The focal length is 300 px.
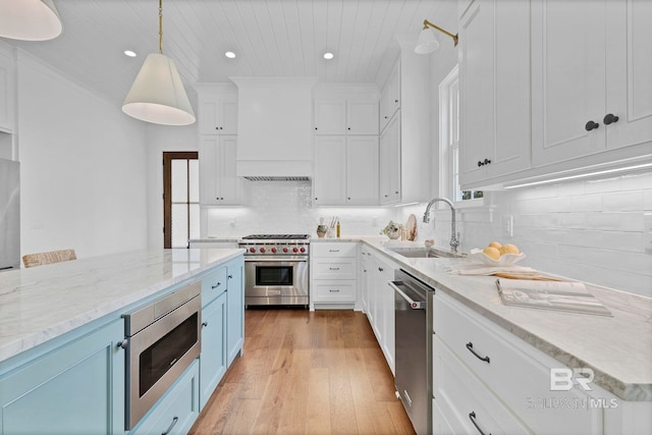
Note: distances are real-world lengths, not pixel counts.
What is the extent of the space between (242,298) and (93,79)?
357cm

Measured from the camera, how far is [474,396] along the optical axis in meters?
0.99

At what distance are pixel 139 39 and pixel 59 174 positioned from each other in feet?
6.45

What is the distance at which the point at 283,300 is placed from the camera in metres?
3.81

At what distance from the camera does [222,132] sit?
164 inches

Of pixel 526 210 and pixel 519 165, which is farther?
pixel 526 210

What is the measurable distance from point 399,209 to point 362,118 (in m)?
1.36

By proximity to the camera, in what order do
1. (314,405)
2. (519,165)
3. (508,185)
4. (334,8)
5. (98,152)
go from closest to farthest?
(519,165) → (508,185) → (314,405) → (334,8) → (98,152)

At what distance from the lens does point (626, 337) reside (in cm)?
69

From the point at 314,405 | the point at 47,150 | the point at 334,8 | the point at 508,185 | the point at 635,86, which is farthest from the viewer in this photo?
the point at 47,150

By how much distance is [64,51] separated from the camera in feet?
10.4

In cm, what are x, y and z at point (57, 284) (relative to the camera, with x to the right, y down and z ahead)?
(-104, 26, 117)

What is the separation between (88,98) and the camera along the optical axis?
13.3 ft

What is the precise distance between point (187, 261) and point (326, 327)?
6.15 feet

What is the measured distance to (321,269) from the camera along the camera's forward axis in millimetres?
3795

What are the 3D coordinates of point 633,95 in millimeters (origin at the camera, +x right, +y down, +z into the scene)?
(828, -330, 809)

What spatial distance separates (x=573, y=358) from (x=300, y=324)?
294cm

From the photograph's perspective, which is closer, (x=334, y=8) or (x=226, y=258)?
(x=226, y=258)

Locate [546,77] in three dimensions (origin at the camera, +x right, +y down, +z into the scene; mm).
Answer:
(827, -523, 1125)

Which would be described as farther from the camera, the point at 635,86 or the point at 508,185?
the point at 508,185

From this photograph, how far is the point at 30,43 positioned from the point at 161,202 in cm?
273

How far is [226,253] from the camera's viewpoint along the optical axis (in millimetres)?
2193

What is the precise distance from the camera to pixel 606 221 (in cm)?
118
